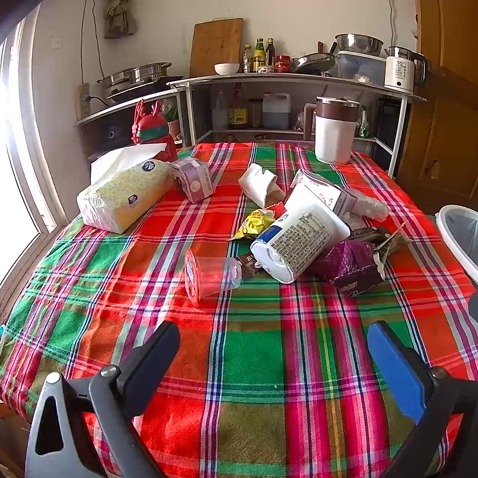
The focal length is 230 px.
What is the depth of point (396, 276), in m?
0.211
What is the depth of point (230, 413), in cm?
12.0
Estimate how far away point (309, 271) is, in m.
0.206
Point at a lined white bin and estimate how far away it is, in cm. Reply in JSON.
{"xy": [469, 243], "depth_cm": 34.5}
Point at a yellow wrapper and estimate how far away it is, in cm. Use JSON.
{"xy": [260, 219], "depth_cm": 22.3}
